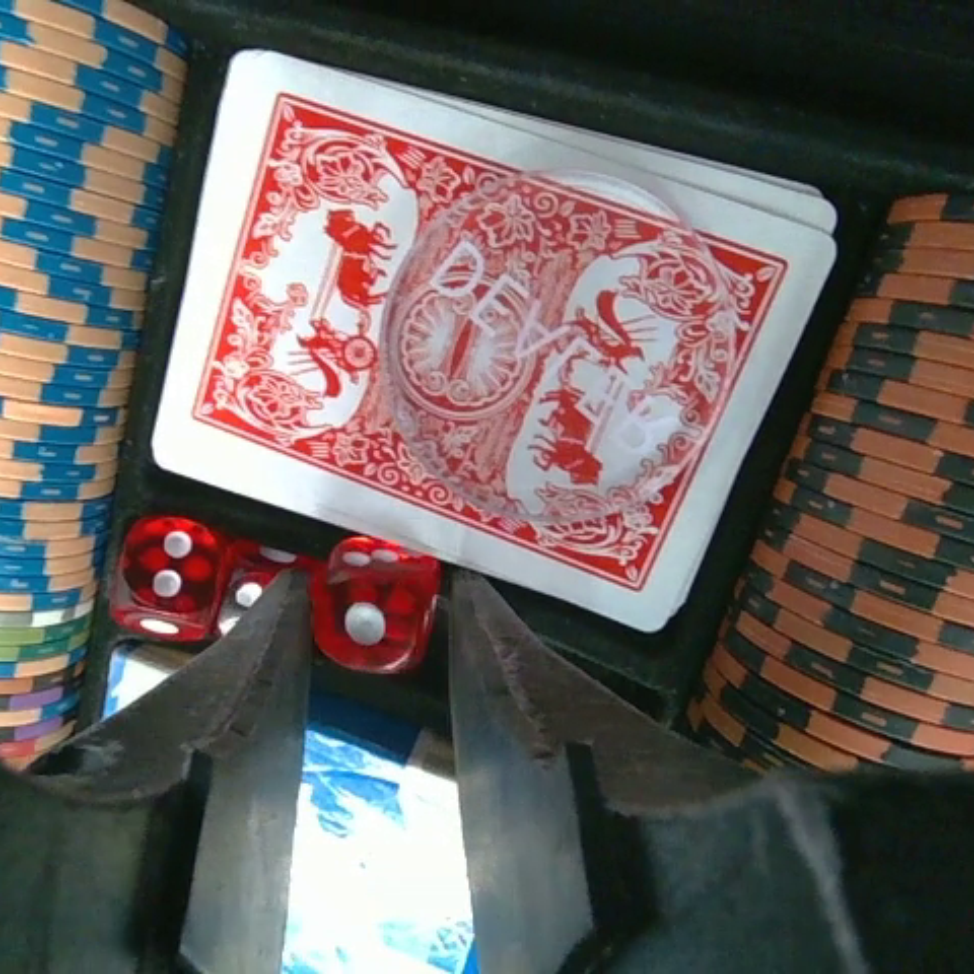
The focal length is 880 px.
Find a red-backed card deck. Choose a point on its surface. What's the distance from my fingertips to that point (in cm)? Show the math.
Where the fingertips would meet: pixel (381, 587), depth ≈ 14.9 cm
Red-backed card deck: pixel (500, 295), depth ≈ 13.6 cm
Forward = object depth - fingertip depth = 13.6 - 14.9 = -1.3 cm
Right of the fingertips ≈ 1.9 cm
Down from the fingertips ≈ -4.7 cm
Distance = √(forward² + right² + down²) = √((-1.3)² + 1.9² + (-4.7)²) = 5.2 cm
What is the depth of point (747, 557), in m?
0.141
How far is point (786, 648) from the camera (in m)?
0.128
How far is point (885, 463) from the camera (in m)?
0.117
